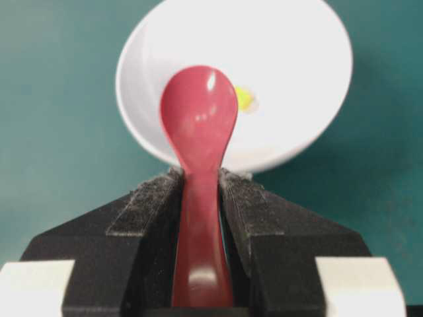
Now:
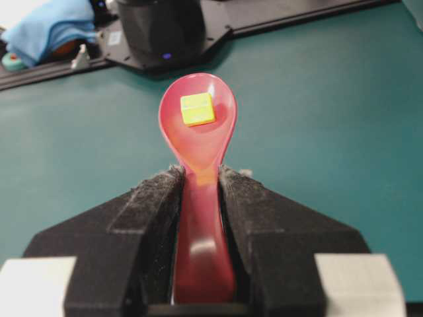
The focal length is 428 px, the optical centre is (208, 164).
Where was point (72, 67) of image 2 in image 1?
out of view
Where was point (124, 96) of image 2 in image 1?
out of view
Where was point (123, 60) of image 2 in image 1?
out of view
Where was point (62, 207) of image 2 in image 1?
[50, 17]
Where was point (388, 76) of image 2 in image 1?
out of view
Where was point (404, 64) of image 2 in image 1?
out of view
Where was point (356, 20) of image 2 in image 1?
out of view
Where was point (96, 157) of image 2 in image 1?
out of view
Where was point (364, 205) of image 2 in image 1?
[396, 12]
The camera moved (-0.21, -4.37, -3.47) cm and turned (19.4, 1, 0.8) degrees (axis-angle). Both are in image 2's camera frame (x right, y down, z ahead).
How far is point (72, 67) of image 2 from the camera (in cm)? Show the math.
Match in image 1: out of view, so can't triangulate
Depth by eye ~ 68.0 cm
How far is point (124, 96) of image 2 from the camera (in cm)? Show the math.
Match in image 1: out of view, so can't triangulate
Depth by eye ~ 62.1 cm
